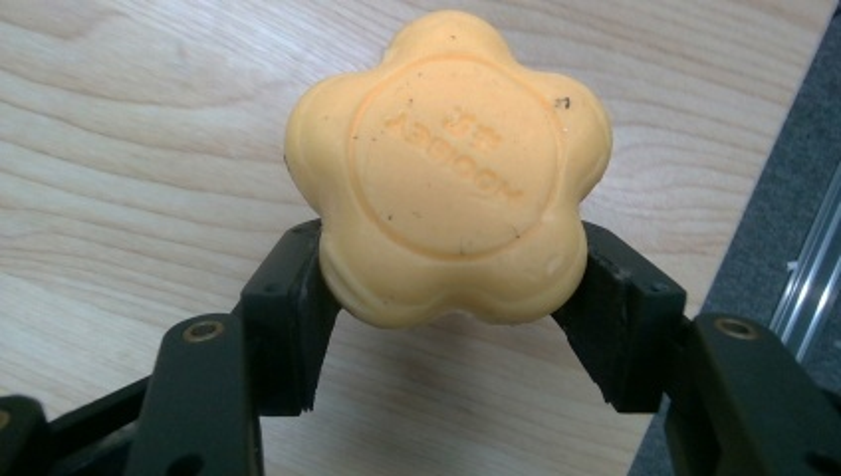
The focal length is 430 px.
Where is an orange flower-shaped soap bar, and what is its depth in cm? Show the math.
Position in the image: (447, 143)
Edges: (293, 174), (606, 163)
Size in the image = √((606 − 293)² + (174 − 163)²) = 313 px
True size ≈ 5.0 cm
Distance = focal length × true size ÷ size in the image = 430 × 5.0 ÷ 313 = 6.9 cm
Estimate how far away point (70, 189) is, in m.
0.130
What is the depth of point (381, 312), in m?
0.068
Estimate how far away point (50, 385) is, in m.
0.133
